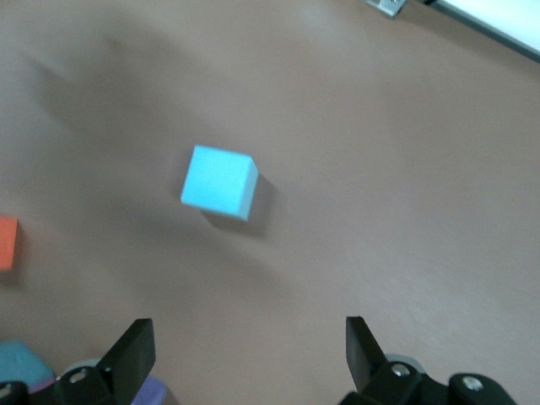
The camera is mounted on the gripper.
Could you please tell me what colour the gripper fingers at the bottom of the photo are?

The gripper fingers are black.

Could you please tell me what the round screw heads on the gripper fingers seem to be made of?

The screw heads seem to be made of metal.

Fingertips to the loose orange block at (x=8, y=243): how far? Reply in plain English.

377 millimeters from the fingertips.

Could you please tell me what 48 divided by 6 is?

It is 8.

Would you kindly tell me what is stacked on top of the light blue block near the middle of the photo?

Nothing is stacked on the light blue block, as its top is bare.

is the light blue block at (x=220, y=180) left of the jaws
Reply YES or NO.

YES

